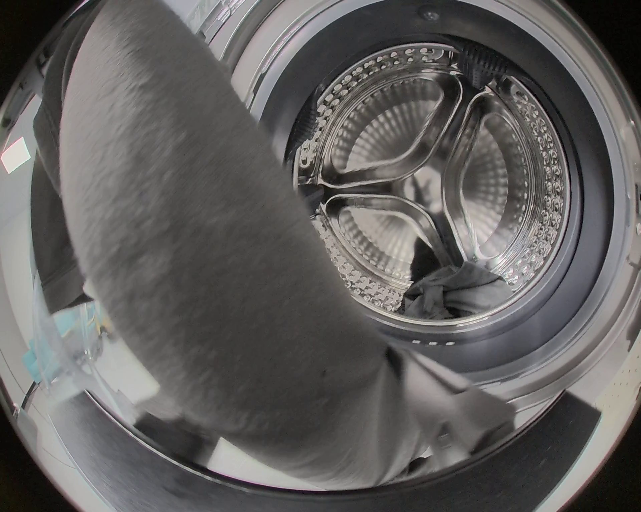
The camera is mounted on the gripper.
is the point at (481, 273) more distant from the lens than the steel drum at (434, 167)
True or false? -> false
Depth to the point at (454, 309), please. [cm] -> Estimated at 22.4 centimetres.
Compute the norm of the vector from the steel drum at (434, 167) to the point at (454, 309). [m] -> Around 0.259 metres.
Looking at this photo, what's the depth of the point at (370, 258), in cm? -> The camera is 44.6 centimetres from the point at (370, 258).
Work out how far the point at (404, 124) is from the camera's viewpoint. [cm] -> Approximately 27.8 centimetres.
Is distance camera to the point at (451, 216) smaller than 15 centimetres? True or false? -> false
